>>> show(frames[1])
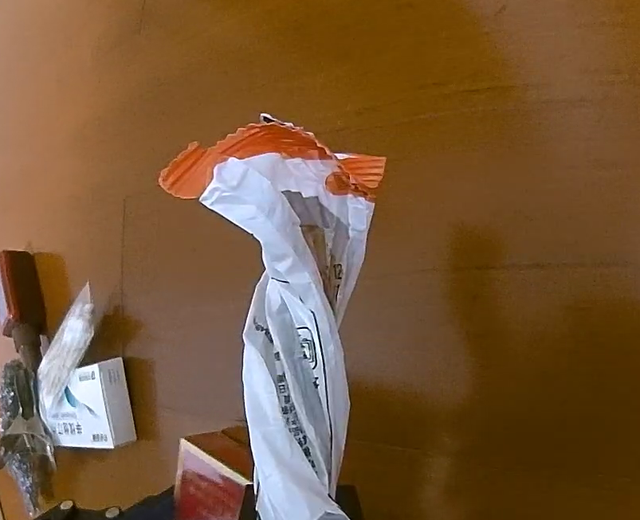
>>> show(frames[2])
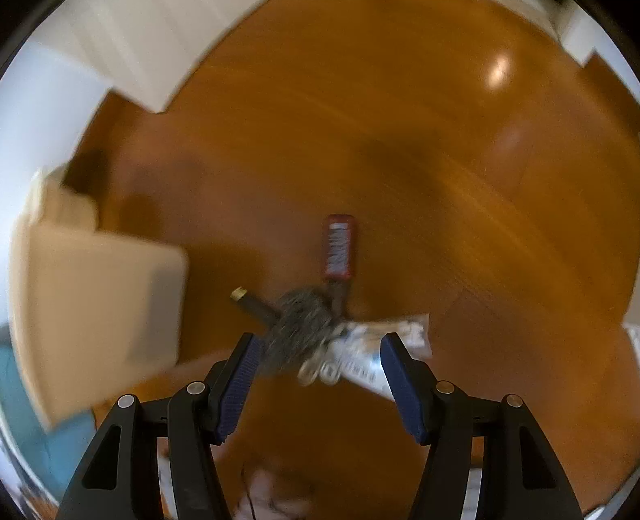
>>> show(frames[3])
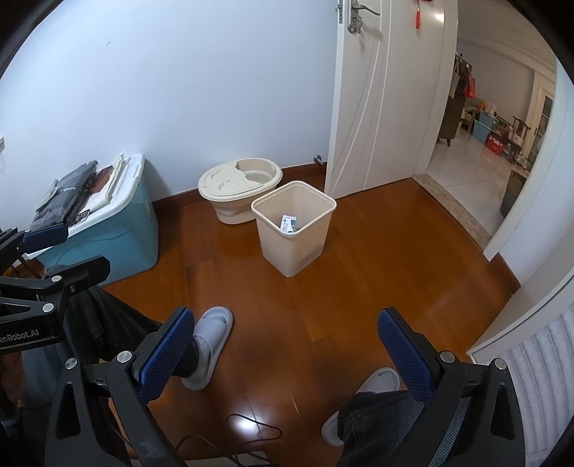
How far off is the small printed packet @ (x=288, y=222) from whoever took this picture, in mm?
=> Approximately 834 mm.
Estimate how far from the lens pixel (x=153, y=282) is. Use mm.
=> 814 mm or so.
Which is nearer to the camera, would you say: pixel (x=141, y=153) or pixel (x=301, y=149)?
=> Going with pixel (x=141, y=153).
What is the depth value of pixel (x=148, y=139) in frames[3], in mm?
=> 795 mm or so.
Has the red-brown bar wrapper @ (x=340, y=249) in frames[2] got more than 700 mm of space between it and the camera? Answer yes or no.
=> no
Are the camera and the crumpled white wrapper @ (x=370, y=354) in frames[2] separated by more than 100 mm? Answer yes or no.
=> yes
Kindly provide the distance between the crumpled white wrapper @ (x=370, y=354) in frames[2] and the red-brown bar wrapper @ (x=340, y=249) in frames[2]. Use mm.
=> About 130 mm.
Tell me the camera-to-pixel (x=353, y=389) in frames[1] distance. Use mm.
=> Maybe 195 mm.
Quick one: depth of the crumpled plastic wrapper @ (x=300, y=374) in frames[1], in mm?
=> 89 mm, roughly.
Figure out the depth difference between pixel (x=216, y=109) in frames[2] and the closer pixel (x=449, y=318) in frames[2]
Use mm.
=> 103 mm behind.
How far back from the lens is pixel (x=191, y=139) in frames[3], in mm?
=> Estimated at 896 mm.
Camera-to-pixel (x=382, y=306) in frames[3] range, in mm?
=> The depth is 751 mm.
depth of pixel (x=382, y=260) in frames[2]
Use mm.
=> Estimated at 294 mm.
